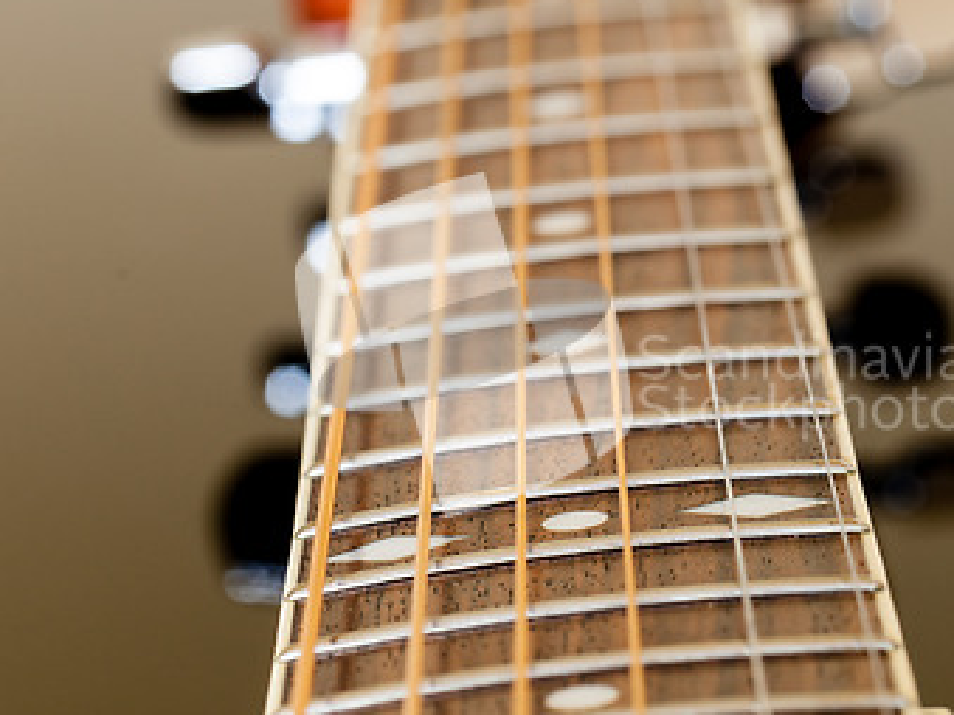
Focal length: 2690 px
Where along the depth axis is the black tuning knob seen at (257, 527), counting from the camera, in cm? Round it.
35 cm

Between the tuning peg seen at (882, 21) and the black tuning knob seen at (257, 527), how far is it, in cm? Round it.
11 cm

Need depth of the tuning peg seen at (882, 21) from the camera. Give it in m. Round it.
0.37 m

